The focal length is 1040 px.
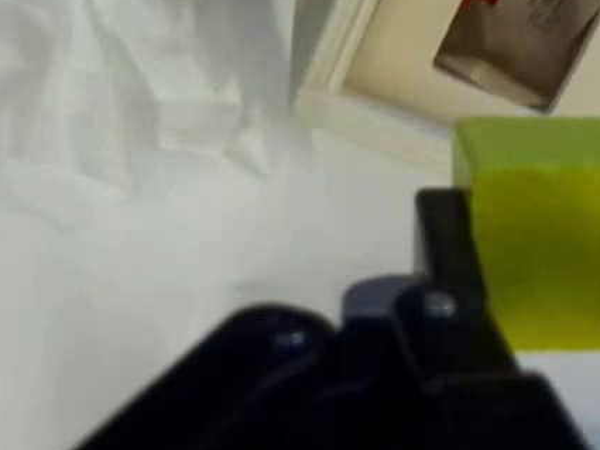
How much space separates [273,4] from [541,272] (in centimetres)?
24.1

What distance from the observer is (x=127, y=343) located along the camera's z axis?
1.464 feet

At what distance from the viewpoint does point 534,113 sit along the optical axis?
25.8 centimetres

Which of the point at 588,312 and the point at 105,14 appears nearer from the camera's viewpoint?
the point at 588,312

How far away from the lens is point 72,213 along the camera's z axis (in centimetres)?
36.9

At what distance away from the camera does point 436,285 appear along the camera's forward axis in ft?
0.425

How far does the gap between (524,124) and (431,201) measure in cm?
2.6

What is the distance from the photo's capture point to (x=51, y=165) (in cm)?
35.8

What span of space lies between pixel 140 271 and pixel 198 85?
0.109 m

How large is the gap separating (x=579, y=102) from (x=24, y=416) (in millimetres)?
301

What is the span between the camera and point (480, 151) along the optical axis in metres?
0.161

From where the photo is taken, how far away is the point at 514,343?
160mm

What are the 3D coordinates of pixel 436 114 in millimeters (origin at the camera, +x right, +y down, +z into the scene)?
(35, -28, 259)

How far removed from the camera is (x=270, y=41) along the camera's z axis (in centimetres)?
37.7

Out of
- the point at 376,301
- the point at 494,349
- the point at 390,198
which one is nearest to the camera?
the point at 494,349

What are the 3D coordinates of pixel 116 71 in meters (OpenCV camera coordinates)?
(-0.061, -0.052, 0.347)

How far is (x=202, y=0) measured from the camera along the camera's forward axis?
0.341 meters

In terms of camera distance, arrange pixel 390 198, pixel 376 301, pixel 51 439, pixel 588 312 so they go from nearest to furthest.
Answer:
1. pixel 376 301
2. pixel 588 312
3. pixel 390 198
4. pixel 51 439

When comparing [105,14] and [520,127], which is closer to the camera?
[520,127]

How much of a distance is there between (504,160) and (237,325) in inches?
2.16

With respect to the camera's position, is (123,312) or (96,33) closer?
(96,33)

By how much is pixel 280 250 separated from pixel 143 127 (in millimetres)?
93

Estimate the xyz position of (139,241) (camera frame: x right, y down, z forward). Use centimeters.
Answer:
(-6.5, 0.6, 42.6)
